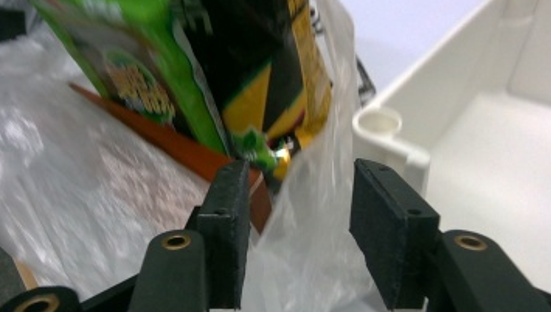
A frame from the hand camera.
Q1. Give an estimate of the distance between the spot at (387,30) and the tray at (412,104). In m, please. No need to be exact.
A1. Just about 0.22 metres.

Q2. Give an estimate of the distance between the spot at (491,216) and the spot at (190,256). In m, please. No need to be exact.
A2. Just about 0.18 metres.

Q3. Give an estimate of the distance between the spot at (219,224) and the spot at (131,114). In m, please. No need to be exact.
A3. Just about 0.15 metres.

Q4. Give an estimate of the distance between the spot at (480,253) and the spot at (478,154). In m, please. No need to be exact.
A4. Just about 0.18 metres.

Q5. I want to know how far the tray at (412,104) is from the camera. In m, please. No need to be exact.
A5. Depth: 0.17 metres.

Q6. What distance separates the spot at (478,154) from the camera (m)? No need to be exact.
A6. The spot at (478,154) sits about 0.22 metres away.

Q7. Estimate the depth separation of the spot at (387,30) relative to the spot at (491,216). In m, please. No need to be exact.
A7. 0.17 metres.

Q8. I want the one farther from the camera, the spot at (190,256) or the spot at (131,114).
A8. Probably the spot at (131,114).

